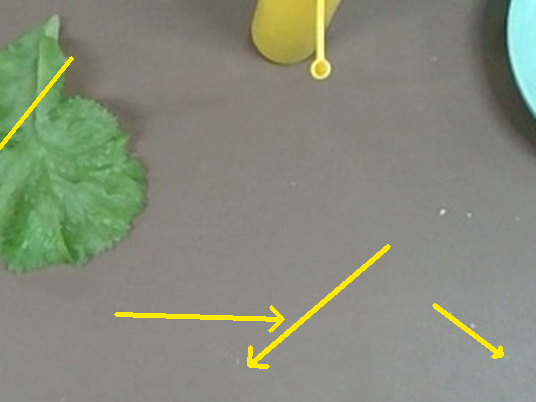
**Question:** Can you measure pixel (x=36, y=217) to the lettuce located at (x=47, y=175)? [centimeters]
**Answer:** 2.8

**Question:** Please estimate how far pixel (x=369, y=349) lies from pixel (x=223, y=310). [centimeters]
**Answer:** 9.7

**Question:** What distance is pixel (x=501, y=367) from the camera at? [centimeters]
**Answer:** 53.8

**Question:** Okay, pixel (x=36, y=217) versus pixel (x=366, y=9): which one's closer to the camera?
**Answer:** pixel (x=36, y=217)

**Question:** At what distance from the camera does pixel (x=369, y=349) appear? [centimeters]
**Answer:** 52.8

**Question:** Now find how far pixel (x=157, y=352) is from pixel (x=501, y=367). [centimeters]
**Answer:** 22.4

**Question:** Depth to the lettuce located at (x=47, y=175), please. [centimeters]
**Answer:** 50.3

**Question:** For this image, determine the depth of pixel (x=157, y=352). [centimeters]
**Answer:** 50.9

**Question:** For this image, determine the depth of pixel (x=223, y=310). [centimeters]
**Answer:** 52.0

